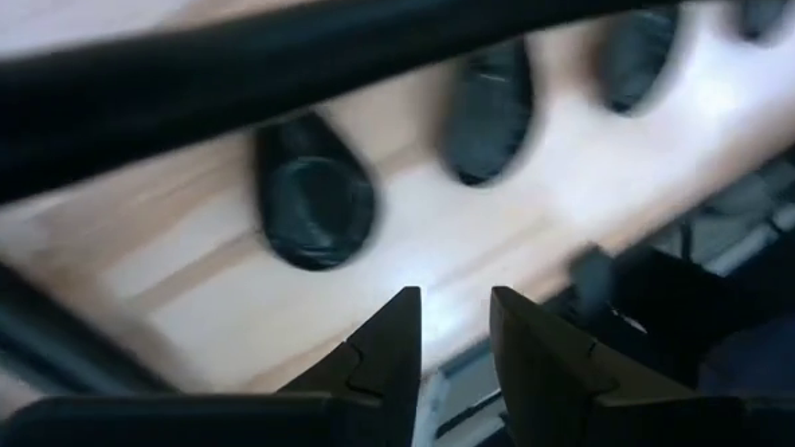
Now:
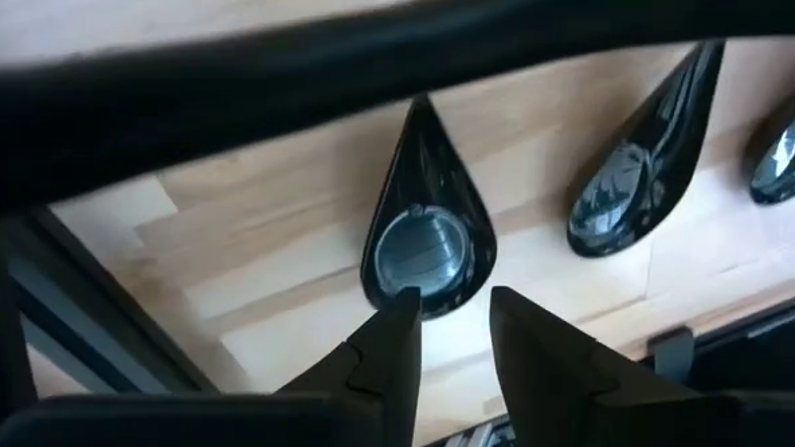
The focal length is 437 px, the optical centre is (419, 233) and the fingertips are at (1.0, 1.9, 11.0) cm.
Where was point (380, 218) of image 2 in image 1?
[264, 177]
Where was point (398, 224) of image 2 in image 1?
[284, 180]
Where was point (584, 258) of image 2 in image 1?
[478, 188]
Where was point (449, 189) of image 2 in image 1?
[322, 140]
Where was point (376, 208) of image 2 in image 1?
[257, 170]
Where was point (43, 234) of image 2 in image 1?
out of view
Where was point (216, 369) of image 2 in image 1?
[152, 352]
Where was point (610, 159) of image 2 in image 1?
[468, 88]
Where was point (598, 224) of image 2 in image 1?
[479, 154]
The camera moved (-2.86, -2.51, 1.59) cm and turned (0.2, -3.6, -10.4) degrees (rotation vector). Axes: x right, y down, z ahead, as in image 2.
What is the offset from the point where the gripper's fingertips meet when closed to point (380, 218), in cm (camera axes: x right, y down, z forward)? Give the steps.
Match in image 1: (264, 177)
Lens distortion: small
Without the rotation = (264, 177) rotated by (-0.2, 3.6, 10.4) degrees = (306, 156)
Disparity in x = 306 - 380 = -74 px
Pixels from centre = 306 - 419 = -113 px
Depth = (focal length · move right - pixels from centre · move ahead) / disparity = (437 · (-2.86) - (-113) · 1.59) / (-74) = (-1249.82 - (-179.67)) / (-74) = -1070.15 / (-74) = 14.5 cm
Right of the camera = (x - centre x) · depth / focal length = (380 - 419) · 14.5 / 437 = -1.3 cm
Down from the camera = (y - centre y) · depth / focal length = (218 - 233) · 14.5 / 437 = -0.5 cm
From the fingertips = (right, down, depth) - fingertips = (-1.3, -0.5, 14.5) - (1.0, 1.9, 11.0) = (-2.3, -2.4, 3.5) cm
If I closed now, would that point be between the fingertips? no
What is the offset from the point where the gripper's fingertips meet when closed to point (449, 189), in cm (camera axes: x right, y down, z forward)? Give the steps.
Match in image 1: (322, 140)
Lens distortion: small
Without the rotation = (322, 140) rotated by (-0.2, 3.6, 10.4) degrees = (368, 129)
Disparity in x = 368 - 449 = -81 px
Pixels from centre = 368 - 419 = -51 px
Depth = (focal length · move right - pixels from centre · move ahead) / disparity = (437 · (-2.86) - (-51) · 1.59) / (-81) = (-1249.82 - (-81.09)) / (-81) = -1168.73 / (-81) = 14.4 cm
Right of the camera = (x - centre x) · depth / focal length = (449 - 419) · 14.4 / 437 = 1.0 cm
Down from the camera = (y - centre y) · depth / focal length = (189 - 233) · 14.4 / 437 = -1.4 cm
From the fingertips = (right, down, depth) - fingertips = (1.0, -1.4, 14.4) - (1.0, 1.9, 11.0) = (0.0, -3.3, 3.4) cm
If I closed now, would that point be between the fingertips? no
